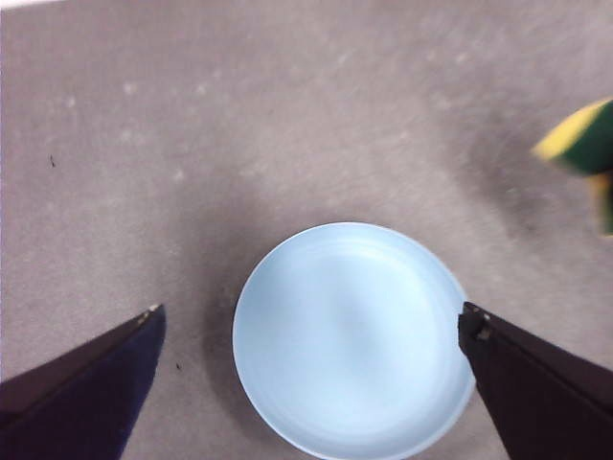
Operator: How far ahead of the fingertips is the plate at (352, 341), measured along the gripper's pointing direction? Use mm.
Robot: approx. 202 mm
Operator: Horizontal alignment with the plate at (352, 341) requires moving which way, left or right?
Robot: right
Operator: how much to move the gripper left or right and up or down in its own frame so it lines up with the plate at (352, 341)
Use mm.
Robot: 34 mm right; 149 mm down
